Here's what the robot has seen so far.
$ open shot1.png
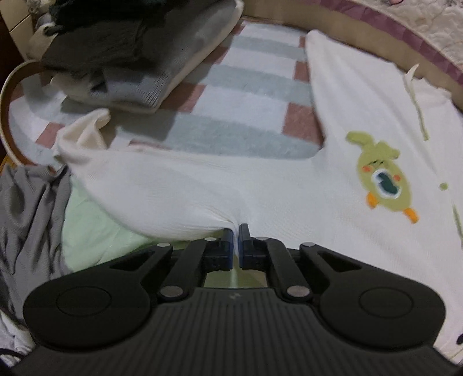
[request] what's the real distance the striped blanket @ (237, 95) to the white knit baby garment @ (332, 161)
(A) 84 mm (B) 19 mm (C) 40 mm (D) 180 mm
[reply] D
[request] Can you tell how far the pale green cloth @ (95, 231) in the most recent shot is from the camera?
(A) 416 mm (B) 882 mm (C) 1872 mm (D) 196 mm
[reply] D
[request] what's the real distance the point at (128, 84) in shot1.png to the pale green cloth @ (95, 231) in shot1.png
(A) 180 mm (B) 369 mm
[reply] A
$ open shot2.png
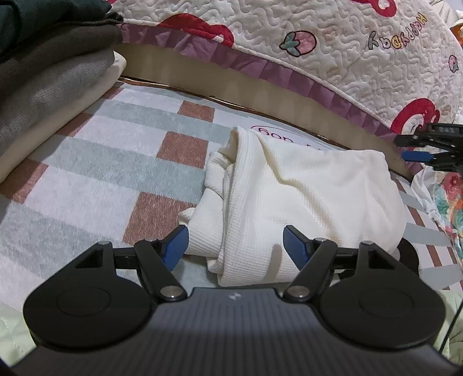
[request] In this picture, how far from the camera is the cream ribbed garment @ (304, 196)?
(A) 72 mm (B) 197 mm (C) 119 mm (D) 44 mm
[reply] B
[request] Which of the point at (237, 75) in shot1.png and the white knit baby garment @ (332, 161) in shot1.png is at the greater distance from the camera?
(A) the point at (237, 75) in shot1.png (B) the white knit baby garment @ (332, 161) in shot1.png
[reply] A
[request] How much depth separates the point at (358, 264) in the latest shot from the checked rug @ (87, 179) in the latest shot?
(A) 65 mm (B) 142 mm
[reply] B
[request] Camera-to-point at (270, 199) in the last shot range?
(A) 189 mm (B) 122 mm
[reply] A
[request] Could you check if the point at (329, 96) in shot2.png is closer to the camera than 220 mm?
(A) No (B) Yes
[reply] A
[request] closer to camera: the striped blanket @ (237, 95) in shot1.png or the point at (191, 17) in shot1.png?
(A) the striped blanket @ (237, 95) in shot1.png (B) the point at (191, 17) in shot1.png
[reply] B
